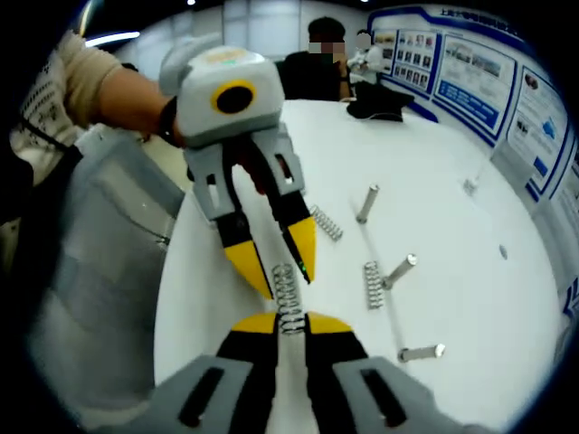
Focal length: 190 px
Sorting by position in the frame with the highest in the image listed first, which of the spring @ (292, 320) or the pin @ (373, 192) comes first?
the pin
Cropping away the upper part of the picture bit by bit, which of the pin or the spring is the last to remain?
the spring
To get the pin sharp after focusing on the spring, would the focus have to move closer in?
no
